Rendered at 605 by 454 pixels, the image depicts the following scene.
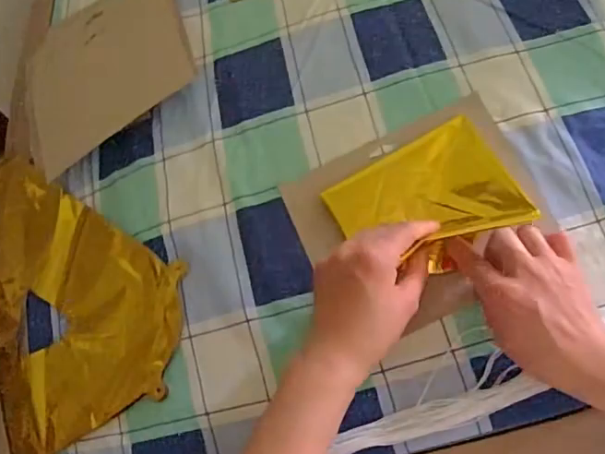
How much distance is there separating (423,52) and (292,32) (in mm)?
134

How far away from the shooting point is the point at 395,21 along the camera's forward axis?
1.719 ft

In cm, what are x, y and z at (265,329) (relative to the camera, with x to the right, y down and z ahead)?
(-3.1, 8.2, 45.5)

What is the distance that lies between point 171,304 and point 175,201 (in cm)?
9.6

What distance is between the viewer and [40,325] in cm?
51.9

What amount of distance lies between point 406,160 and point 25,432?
0.45 m

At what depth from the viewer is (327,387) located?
356mm

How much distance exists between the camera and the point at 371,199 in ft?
1.52

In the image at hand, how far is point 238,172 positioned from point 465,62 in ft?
0.75

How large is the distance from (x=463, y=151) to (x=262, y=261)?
19.1 centimetres

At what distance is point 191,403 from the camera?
449 mm

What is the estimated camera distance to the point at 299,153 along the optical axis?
0.50 m

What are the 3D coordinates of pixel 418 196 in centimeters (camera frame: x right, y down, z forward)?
(9.3, -2.5, 45.0)

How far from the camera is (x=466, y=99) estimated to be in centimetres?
47.5

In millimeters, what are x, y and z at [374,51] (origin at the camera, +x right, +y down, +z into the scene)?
(64, -166, 517)

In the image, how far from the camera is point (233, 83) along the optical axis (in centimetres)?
54.7

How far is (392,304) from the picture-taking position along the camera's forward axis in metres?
0.37
